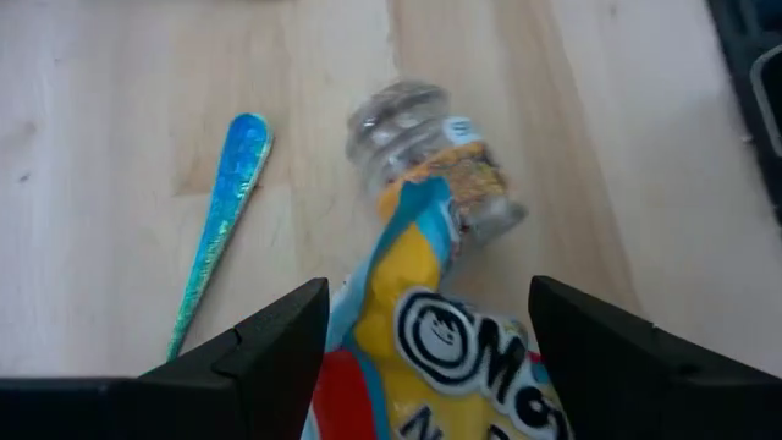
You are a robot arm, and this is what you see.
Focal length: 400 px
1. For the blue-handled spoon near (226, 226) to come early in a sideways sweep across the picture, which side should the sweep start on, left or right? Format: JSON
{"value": "left"}
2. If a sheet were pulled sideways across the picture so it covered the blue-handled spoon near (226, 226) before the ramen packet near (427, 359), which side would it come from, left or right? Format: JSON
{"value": "left"}
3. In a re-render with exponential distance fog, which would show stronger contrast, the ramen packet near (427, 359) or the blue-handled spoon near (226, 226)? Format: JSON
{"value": "the ramen packet"}
